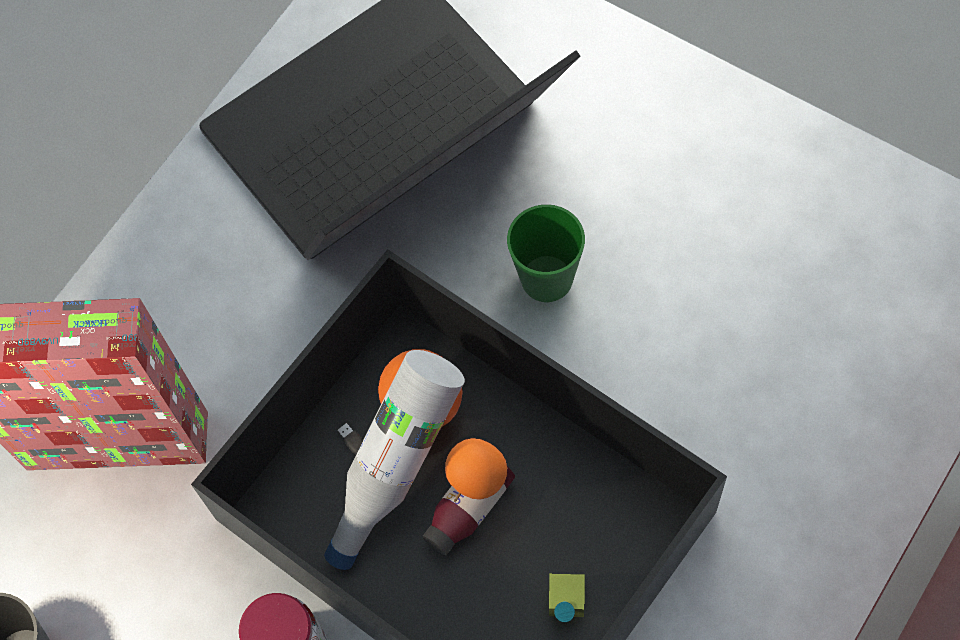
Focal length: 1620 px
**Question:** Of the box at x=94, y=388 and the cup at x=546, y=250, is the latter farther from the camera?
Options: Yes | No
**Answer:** Yes

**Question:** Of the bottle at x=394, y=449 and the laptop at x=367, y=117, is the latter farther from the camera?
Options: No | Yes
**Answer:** Yes

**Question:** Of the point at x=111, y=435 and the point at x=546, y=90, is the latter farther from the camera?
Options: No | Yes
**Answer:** Yes

